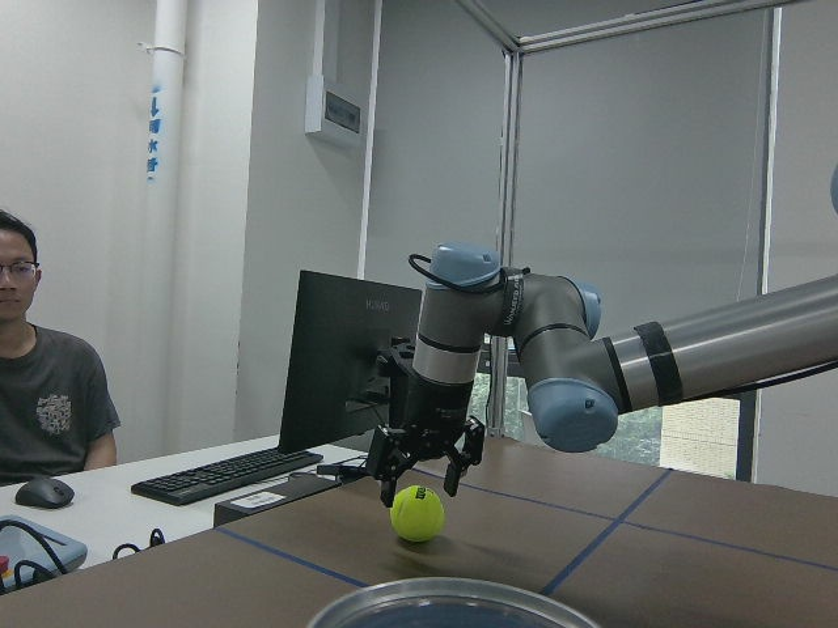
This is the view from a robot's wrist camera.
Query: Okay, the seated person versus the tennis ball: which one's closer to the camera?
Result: the tennis ball
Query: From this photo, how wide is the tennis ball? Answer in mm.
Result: about 69 millimeters
